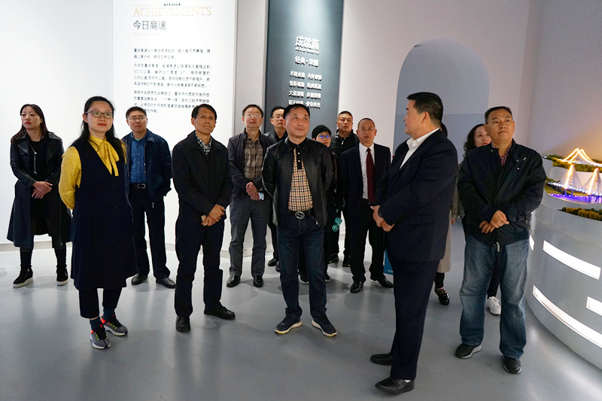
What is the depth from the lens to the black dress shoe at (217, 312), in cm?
384.7
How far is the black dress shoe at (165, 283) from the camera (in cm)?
458.7
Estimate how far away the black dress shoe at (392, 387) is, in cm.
282.5
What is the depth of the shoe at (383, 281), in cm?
498.0
